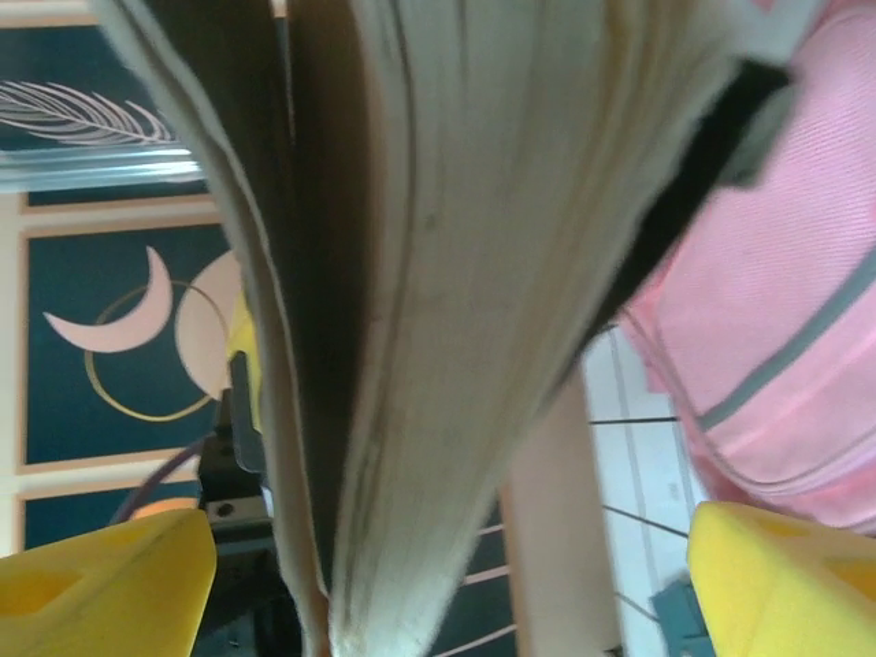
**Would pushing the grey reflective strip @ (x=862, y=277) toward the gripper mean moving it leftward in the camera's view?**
yes

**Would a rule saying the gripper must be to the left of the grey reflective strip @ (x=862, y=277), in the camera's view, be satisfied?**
yes

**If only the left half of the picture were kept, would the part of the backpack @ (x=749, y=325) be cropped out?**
yes

